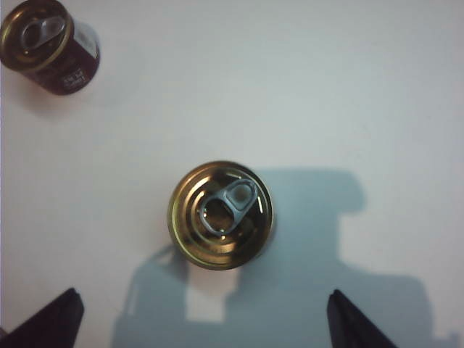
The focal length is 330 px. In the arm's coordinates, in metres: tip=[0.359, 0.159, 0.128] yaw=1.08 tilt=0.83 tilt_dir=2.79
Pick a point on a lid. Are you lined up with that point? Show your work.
Lid: at (36, 29)
Going straight down, the gripper lands at: (248, 283)
Error right in the image ≈ -0.139 m
Error up in the image ≈ 0.160 m
Image right, in the arm's axes = (cos(yaw), sin(yaw)) = (cos(1.08), sin(1.08)) = (0.471, 0.882)
Image up, in the arm's axes = (-sin(yaw), cos(yaw)) = (-0.882, 0.471)
Move = error right * image right + error up * image up = -0.139 * (0.471, 0.882) + 0.160 * (-0.882, 0.471) = (-0.207, -0.047) m
Target = tip + move = (0.359, 0.159) + (-0.207, -0.047) = (0.152, 0.112) m
Length of the move = sqrt((-0.207)^2 + (-0.047)^2) = 0.212 m
Lined up (within 0.02 m)? 0.212 >= 0.02, so no
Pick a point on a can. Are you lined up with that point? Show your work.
Can: at (46, 46)
Going straight down, the gripper lands at: (248, 283)
Error right in the image ≈ -0.130 m
Error up in the image ≈ 0.145 m
Image right, in the arm's axes = (cos(yaw), sin(yaw)) = (cos(1.08), sin(1.08)) = (0.471, 0.882)
Image up, in the arm's axes = (-sin(yaw), cos(yaw)) = (-0.882, 0.471)
Move = error right * image right + error up * image up = -0.130 * (0.471, 0.882) + 0.145 * (-0.882, 0.471) = (-0.189, -0.046) m
Target = tip + move = (0.359, 0.159) + (-0.189, -0.046) = (0.170, 0.113) m
Length of the move = sqrt((-0.189)^2 + (-0.046)^2) = 0.195 m
Lined up (within 0.02 m)? 0.195 >= 0.02, so no
